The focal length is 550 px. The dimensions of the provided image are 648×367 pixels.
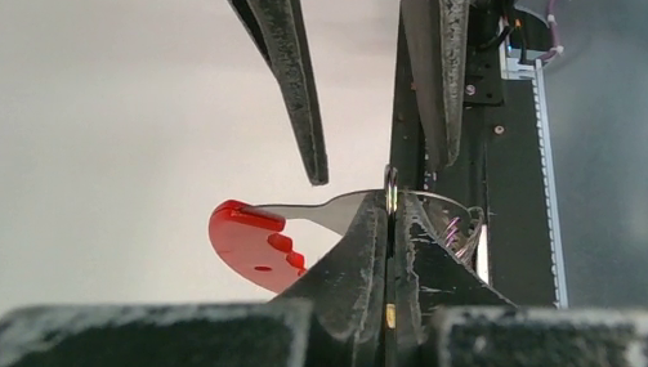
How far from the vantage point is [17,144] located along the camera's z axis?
0.575 metres

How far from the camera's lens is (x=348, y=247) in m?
0.106

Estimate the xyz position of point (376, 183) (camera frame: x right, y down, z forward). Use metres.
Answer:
(0.053, 0.000, 0.538)

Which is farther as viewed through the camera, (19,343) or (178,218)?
(178,218)

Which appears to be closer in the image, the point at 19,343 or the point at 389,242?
the point at 19,343

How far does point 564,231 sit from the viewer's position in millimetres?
499

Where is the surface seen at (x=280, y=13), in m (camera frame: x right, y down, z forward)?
(-0.009, -0.035, 0.112)

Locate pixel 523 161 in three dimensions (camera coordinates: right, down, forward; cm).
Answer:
(20.0, -2.1, 53.3)

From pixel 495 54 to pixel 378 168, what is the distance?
0.188 metres

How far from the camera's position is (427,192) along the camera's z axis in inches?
20.29

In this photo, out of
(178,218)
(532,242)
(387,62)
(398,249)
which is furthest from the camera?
(387,62)

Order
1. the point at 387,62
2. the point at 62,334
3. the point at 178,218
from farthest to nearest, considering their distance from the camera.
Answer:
the point at 387,62 → the point at 178,218 → the point at 62,334

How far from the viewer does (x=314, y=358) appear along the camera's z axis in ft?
0.139

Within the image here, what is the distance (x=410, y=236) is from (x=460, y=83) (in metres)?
0.038

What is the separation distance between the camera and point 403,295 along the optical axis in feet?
0.268

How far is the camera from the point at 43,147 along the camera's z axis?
0.571m

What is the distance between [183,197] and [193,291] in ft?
0.299

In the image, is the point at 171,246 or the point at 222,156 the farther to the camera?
the point at 222,156

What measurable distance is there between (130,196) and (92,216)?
0.036 m

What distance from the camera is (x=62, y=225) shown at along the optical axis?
0.533 meters

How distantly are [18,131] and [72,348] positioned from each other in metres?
0.616

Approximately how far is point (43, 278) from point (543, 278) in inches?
16.99

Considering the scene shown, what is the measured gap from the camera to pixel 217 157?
0.557 metres
